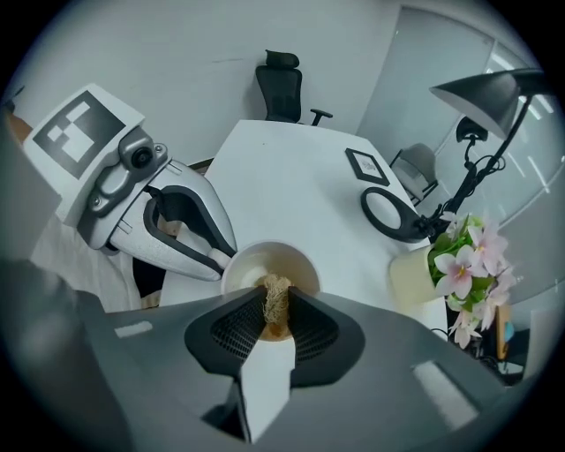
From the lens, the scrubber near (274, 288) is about 10.4 cm away.
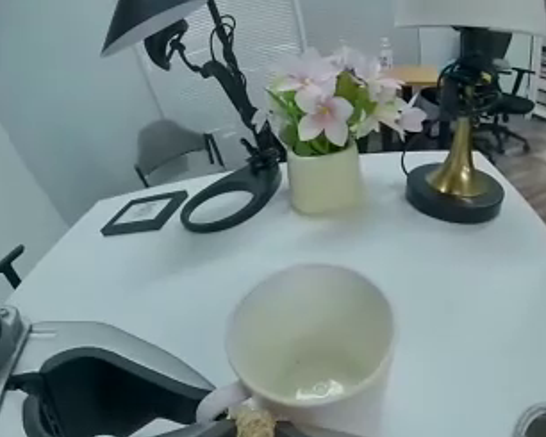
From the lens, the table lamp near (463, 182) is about 30.5 cm away.
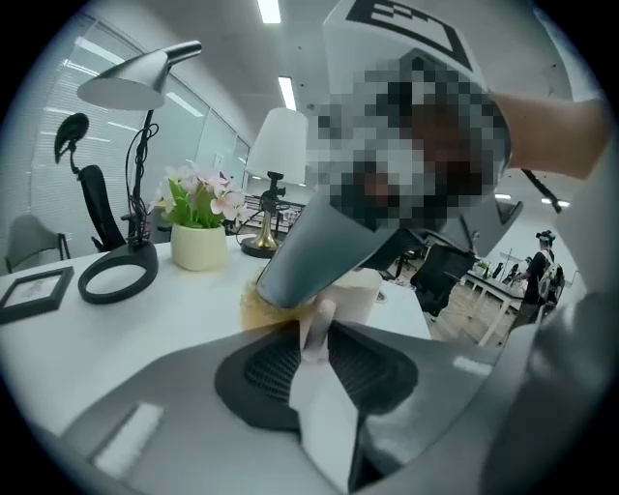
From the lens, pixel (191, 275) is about 21.3 cm away.
